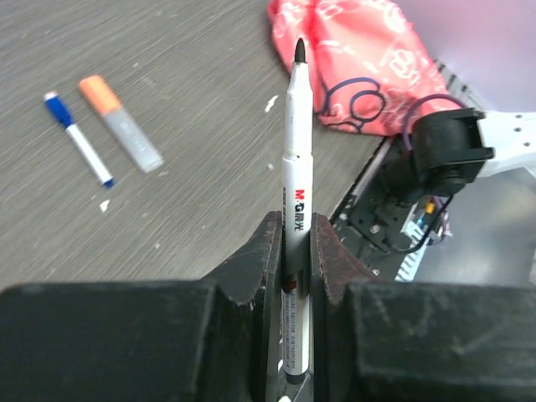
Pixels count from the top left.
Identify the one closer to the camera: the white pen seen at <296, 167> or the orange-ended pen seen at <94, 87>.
the white pen

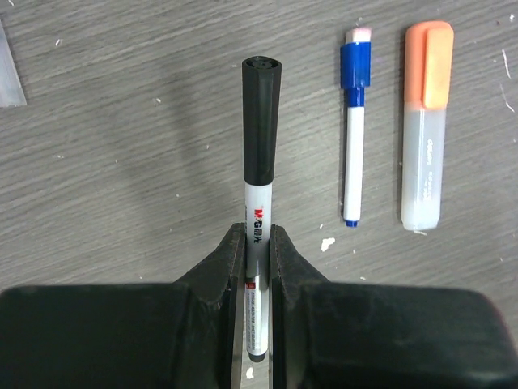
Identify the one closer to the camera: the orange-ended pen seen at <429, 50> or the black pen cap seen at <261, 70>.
the black pen cap

